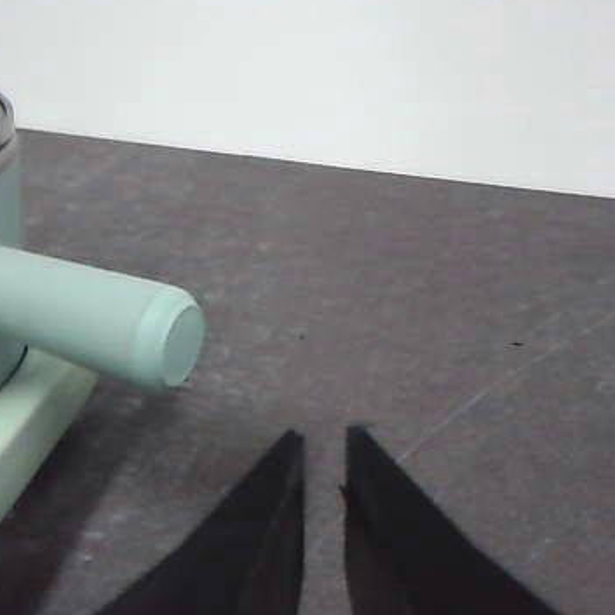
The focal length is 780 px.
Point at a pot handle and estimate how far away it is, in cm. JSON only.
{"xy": [124, 326], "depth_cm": 22.2}
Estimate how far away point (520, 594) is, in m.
0.08
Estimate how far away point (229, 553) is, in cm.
8.4
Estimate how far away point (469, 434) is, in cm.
38.2
